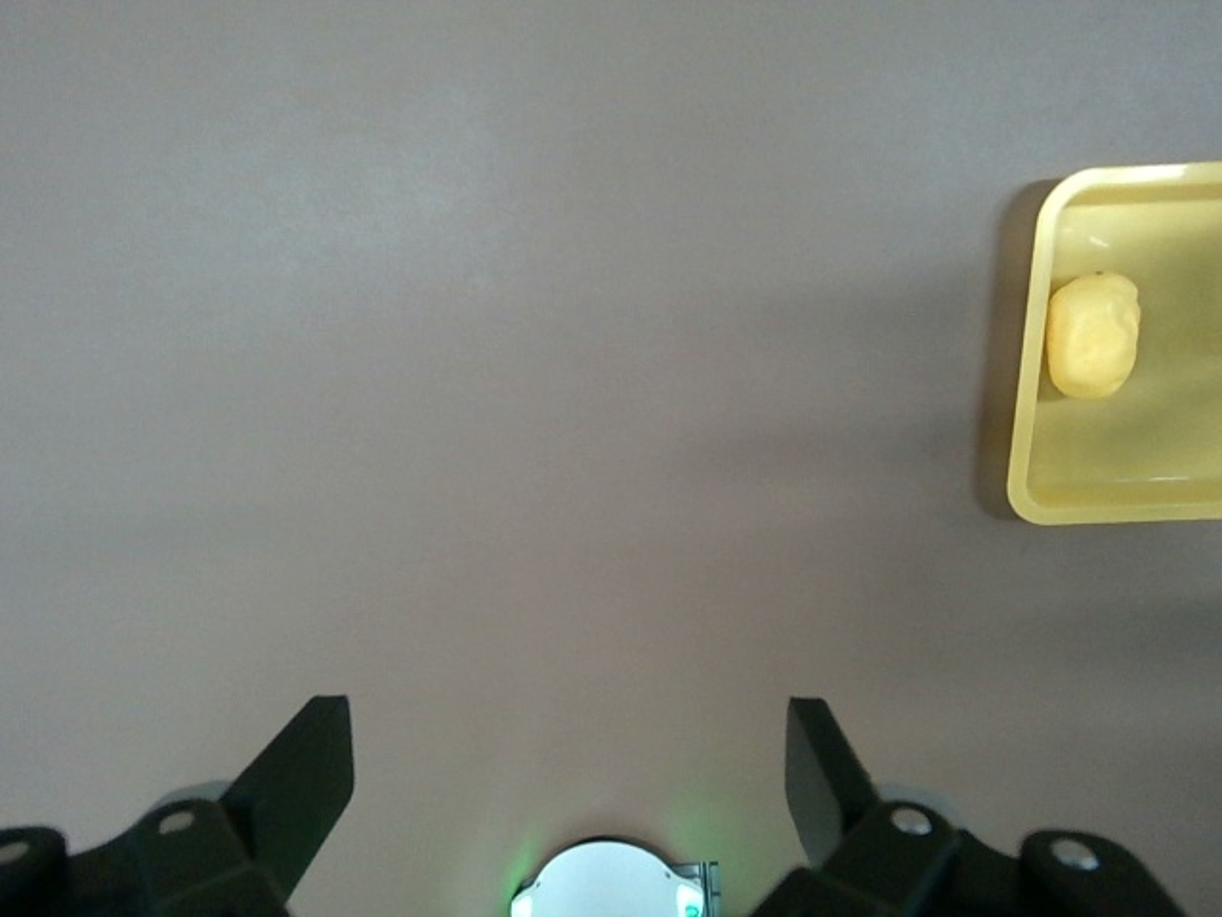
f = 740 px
<question>Could you tell me how long the potato located at (1093,310) is in the real world?</question>
<answer>86 mm.</answer>
<question>depth from camera for the potato located at (1093,310)</question>
<answer>511 mm.</answer>
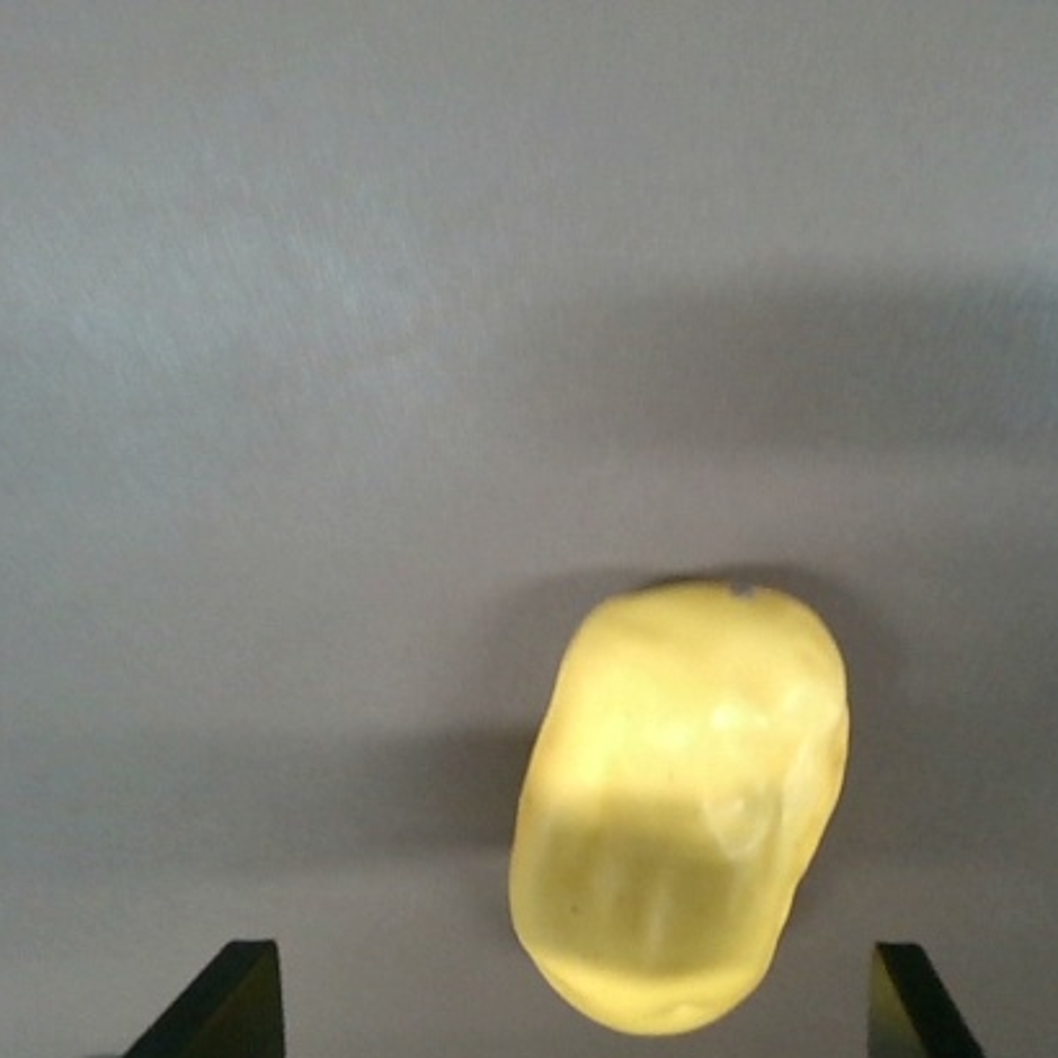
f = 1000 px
<question>Could you tell me how long the lumpy yellow-tan potato located at (687,767) is in the real world?</question>
<answer>87 mm.</answer>
<question>depth from camera for the lumpy yellow-tan potato located at (687,767)</question>
<answer>174 mm.</answer>
